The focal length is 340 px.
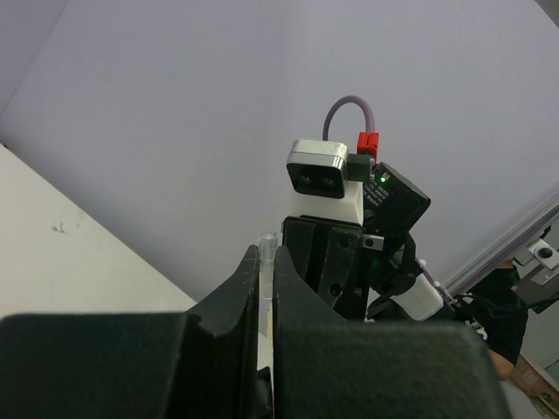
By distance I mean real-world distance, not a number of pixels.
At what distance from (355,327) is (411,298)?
1.594 feet

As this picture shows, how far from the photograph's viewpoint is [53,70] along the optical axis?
2.426 ft

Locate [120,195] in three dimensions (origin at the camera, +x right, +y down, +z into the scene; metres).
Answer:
(-0.395, -0.041, 0.812)

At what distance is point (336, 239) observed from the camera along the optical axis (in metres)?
0.240

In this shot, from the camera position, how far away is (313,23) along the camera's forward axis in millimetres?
668

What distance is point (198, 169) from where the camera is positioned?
2.563 ft

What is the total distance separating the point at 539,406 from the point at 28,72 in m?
3.115

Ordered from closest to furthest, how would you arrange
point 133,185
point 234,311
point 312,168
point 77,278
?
1. point 234,311
2. point 312,168
3. point 77,278
4. point 133,185

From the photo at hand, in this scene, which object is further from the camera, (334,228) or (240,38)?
(240,38)

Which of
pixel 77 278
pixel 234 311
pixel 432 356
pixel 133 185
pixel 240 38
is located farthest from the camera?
pixel 133 185

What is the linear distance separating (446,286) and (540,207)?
0.259 metres

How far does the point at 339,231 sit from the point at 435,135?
22.36 inches

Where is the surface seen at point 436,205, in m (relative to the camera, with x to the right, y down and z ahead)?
(0.335, -0.015, 0.751)

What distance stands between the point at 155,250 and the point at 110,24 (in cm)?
51.3

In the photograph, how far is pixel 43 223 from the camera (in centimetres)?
66.0

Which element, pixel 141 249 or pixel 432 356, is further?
pixel 141 249

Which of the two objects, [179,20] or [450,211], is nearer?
[179,20]

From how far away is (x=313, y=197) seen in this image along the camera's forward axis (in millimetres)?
269

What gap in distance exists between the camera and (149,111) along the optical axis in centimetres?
75.2

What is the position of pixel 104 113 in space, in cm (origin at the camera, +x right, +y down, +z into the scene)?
(-40.7, -22.1, 76.0)

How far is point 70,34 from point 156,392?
0.908 metres

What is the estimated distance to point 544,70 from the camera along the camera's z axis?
0.651 meters

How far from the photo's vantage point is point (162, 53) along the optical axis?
0.714 metres
